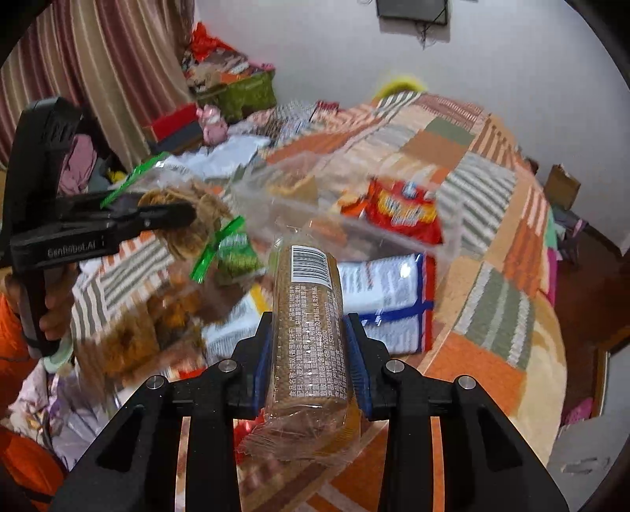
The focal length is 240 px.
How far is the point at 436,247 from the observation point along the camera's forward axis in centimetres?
19.3

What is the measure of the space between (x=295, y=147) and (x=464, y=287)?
43.4 centimetres

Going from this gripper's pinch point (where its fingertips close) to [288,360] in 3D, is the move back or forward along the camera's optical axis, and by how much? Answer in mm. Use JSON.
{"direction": "back", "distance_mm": 39}

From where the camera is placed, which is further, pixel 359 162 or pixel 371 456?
pixel 359 162

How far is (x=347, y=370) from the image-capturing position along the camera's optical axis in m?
0.092

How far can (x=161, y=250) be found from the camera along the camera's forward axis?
0.327 metres

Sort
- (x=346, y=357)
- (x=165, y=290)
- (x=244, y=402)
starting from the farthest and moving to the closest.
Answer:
(x=165, y=290) > (x=346, y=357) > (x=244, y=402)

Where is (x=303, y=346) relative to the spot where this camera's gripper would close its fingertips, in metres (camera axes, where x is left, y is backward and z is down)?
(0.003, 0.035, -0.002)

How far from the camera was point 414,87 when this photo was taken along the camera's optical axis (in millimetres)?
1086

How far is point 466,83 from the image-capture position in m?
0.877

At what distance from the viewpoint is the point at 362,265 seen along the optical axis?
20.7cm

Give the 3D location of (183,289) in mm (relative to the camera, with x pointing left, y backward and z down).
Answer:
(142, -251, 32)

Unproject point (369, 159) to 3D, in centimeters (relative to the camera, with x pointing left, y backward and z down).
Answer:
(-11.1, -40.7, -18.6)

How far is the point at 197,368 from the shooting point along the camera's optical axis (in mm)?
177

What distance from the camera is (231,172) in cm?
70.1

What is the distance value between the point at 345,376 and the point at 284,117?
1137 mm

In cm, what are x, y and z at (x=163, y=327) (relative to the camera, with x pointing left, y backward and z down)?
(15.1, -21.8, 6.9)

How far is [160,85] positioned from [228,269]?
1.843 meters

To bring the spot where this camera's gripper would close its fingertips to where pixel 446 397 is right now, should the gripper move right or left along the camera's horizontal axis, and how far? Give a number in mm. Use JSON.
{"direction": "right", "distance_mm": 46}

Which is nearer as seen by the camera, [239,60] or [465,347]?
[465,347]

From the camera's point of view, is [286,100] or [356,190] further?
[286,100]

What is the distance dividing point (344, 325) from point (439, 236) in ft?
0.491

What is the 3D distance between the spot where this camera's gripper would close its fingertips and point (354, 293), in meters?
0.077

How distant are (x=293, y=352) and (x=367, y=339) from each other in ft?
0.101

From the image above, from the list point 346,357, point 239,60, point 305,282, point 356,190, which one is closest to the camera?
point 346,357

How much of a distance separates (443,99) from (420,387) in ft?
2.457

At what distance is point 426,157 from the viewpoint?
0.397 m
